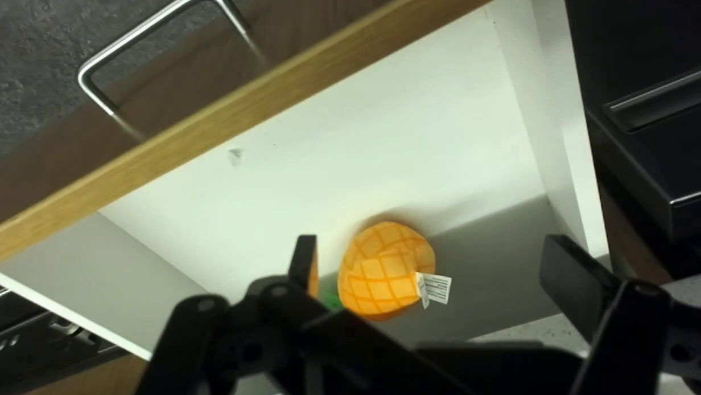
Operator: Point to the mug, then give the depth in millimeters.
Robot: not visible
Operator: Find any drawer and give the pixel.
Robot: (x=409, y=120)
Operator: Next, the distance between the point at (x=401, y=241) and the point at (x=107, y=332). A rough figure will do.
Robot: ~256 mm
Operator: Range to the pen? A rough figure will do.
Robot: no pen visible
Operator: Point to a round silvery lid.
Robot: round silvery lid not visible
